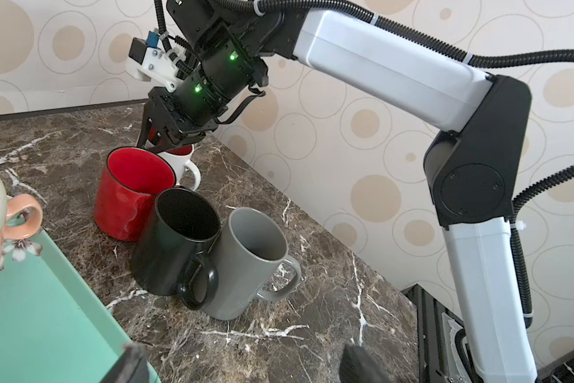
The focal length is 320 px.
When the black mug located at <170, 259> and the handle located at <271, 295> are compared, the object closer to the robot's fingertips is the black mug.
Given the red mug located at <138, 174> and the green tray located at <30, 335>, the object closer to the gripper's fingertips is the green tray.
